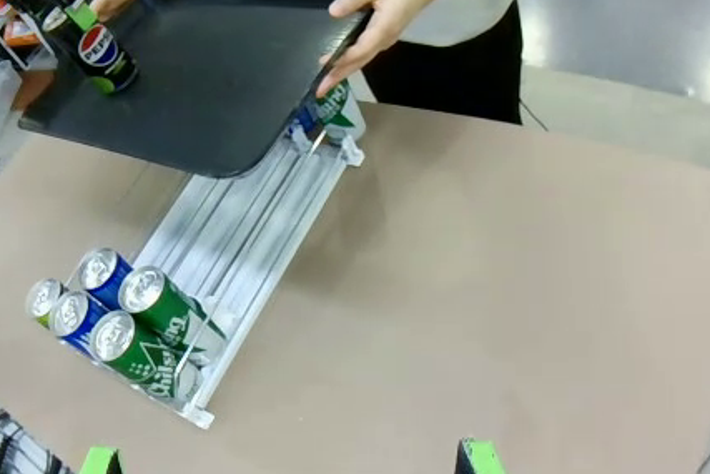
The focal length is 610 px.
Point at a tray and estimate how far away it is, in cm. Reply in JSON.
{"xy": [226, 50], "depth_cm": 64.2}
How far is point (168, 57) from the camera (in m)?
0.683
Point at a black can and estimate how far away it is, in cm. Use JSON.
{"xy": [93, 47], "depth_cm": 60.6}
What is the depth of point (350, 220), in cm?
69.7
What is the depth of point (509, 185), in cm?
64.2
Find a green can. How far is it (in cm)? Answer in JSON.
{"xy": [127, 346], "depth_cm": 53.4}
